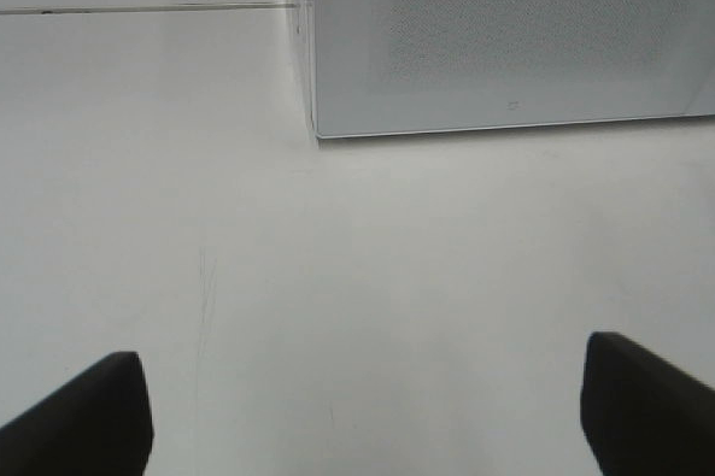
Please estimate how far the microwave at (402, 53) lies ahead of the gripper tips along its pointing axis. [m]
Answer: 0.386 m
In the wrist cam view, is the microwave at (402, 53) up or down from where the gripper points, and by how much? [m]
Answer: 0.042 m up
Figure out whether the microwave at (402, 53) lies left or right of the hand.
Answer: Right
